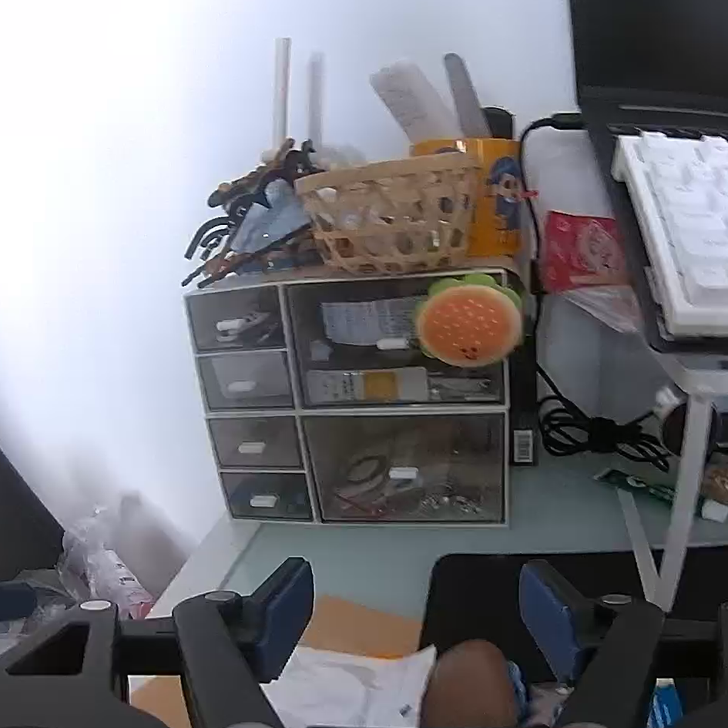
the drawer at (382, 468) length estimate (millimetres):
135
